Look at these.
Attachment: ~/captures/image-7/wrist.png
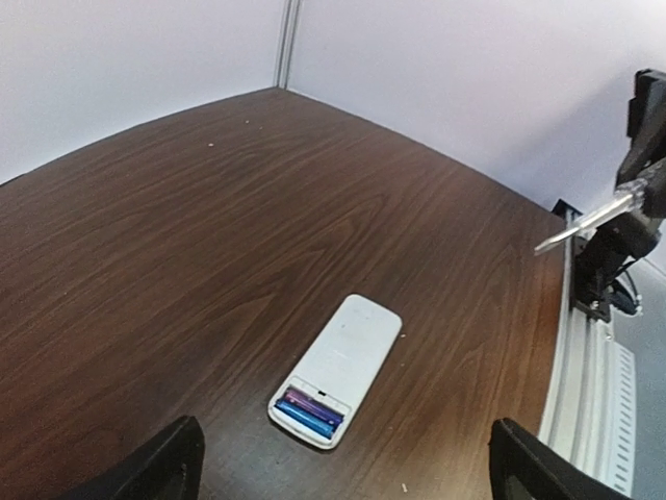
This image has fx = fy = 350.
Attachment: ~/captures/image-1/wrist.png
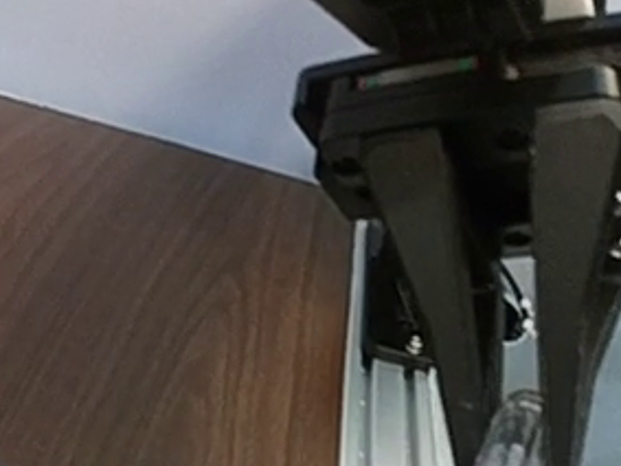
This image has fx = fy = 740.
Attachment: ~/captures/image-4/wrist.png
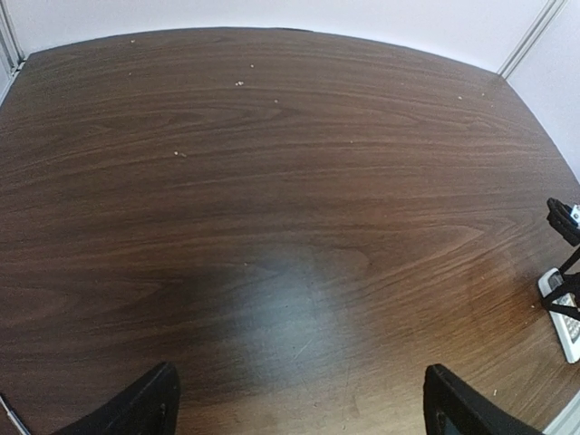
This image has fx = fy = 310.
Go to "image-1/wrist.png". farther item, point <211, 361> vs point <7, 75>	Point <7, 75>.
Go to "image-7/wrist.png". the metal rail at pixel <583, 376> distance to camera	30.3 centimetres.
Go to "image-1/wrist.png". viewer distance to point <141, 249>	53.5 centimetres.
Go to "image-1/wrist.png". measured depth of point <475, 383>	14.5 centimetres.
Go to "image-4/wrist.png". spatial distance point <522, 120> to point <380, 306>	62.4 centimetres.
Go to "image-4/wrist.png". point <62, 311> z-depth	19.3 centimetres.
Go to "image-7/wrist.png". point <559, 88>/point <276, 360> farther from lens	Point <559, 88>.
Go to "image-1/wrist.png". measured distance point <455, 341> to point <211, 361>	31.9 centimetres.
